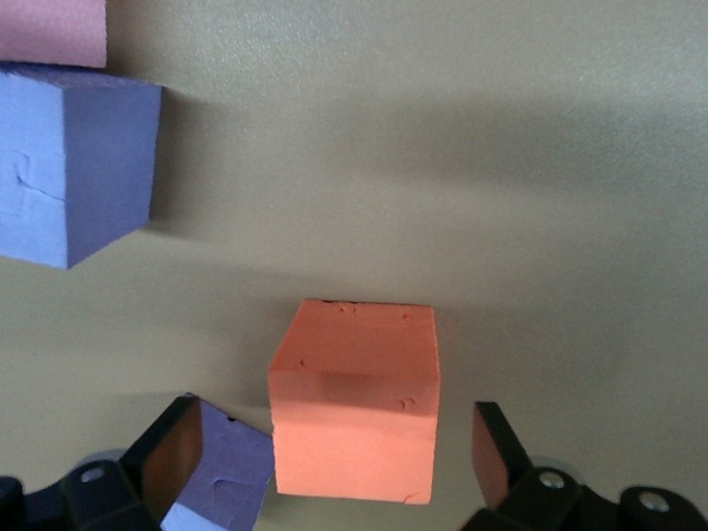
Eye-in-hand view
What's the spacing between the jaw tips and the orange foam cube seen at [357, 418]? roughly 0.9 centimeters
